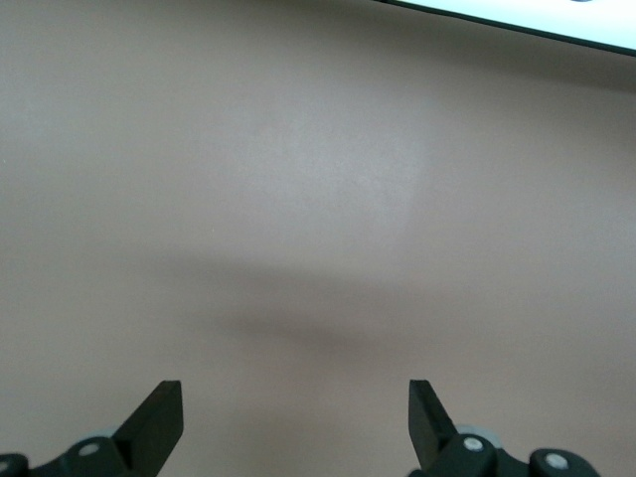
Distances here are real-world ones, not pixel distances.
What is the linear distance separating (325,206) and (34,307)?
446mm

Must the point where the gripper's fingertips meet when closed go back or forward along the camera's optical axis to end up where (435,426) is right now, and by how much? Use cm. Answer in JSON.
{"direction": "back", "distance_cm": 4.9}

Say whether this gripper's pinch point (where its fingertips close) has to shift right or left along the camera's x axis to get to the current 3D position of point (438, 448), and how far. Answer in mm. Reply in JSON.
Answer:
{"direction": "right", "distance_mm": 45}

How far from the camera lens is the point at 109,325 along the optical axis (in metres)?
0.556

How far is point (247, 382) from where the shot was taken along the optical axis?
566mm

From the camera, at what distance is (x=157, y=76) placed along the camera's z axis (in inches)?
20.52

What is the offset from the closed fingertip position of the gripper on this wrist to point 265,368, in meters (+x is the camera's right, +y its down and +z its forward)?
(-0.071, 0.122, 0.400)

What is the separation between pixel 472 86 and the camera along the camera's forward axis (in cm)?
52.7

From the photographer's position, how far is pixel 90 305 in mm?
553

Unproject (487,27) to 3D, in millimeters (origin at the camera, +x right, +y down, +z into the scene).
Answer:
(226, -293, 519)

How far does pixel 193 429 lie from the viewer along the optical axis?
22.56 inches

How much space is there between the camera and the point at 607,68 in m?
0.527

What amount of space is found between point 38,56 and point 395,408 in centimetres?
70.5

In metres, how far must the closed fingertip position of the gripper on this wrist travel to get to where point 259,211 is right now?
0.399

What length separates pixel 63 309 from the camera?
0.553 m

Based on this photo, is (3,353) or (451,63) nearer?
(451,63)

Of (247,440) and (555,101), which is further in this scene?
(247,440)

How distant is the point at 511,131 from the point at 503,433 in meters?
0.447

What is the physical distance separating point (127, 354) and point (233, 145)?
34.0 cm

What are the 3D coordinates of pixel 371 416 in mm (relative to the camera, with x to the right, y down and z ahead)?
(75, 260, 573)

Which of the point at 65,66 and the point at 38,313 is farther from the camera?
the point at 38,313

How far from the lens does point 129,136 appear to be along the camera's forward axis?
1.736 feet

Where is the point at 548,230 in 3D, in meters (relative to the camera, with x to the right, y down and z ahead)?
(0.325, -0.018, 0.549)

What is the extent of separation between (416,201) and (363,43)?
22.7cm

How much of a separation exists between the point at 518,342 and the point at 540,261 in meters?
0.123
